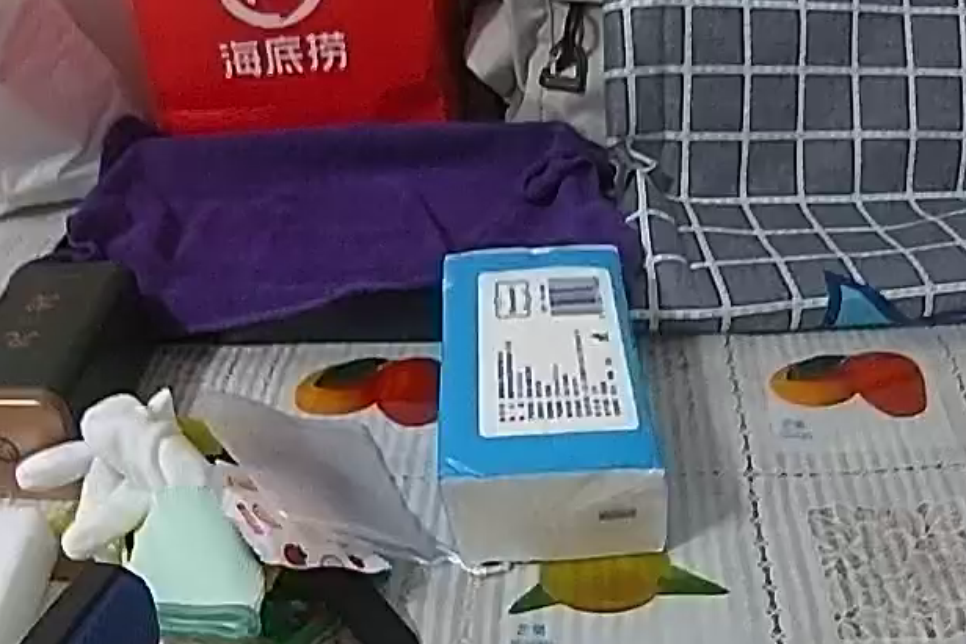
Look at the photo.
between the blue tissue box at x=546, y=394 and the checked cushion at x=802, y=80, the smaller one irl is the blue tissue box.
the checked cushion at x=802, y=80 is the destination; in depth from the camera, the brown tin at x=29, y=370 goes farther
Left/right direction to push the brown tin at x=29, y=370 to the folded mint cloth at x=198, y=566: right.
